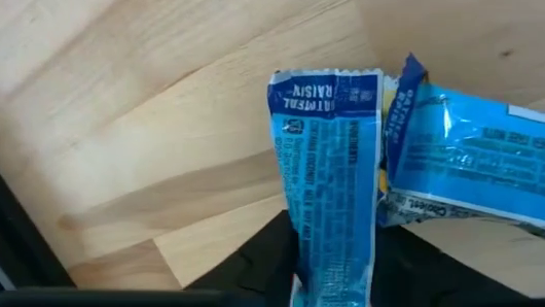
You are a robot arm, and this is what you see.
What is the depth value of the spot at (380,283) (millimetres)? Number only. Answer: 78
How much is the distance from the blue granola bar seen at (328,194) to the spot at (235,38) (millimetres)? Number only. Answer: 48
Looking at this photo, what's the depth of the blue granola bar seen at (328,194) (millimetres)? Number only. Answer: 80
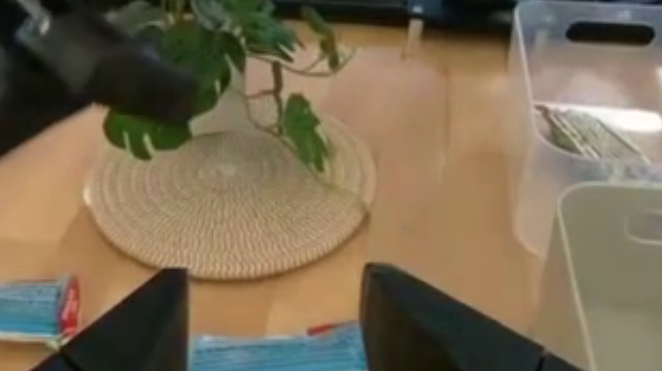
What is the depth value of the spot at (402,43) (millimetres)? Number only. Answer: 644
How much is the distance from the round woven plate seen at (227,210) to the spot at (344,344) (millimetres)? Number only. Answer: 129
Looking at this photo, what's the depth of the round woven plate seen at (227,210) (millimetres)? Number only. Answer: 434
